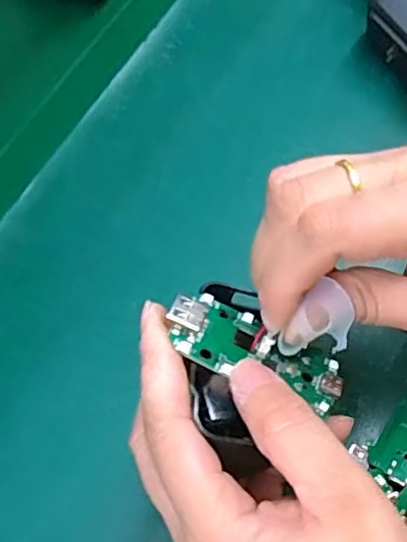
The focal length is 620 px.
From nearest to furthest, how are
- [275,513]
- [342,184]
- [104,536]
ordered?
1. [275,513]
2. [342,184]
3. [104,536]

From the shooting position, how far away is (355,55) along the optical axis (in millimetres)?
374

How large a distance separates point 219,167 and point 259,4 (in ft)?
0.381

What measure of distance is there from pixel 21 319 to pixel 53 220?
54 millimetres

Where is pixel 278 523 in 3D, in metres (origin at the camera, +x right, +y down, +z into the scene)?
(0.021, 0.072, 0.166)

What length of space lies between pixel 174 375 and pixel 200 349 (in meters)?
0.015

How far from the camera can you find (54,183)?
0.345 metres

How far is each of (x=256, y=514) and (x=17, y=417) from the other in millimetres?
158

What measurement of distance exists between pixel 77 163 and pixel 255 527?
0.770 feet

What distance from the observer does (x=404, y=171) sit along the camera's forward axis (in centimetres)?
18.9

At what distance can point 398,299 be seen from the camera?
20.1 centimetres

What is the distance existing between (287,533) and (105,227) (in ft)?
0.664

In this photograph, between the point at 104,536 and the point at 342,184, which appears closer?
the point at 342,184

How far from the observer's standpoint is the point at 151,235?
1.070 ft

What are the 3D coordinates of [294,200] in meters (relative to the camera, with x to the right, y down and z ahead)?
(0.028, -0.020, 0.191)

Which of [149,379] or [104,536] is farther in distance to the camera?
[104,536]

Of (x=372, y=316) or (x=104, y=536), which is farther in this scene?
(x=104, y=536)

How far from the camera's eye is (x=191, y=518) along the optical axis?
0.554ft

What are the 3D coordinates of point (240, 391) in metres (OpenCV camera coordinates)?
(0.012, 0.038, 0.192)

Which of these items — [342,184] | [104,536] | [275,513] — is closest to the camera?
[275,513]

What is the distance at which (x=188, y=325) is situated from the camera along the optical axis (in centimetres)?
20.8

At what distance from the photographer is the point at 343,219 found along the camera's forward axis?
0.579 ft

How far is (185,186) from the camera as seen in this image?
0.339m
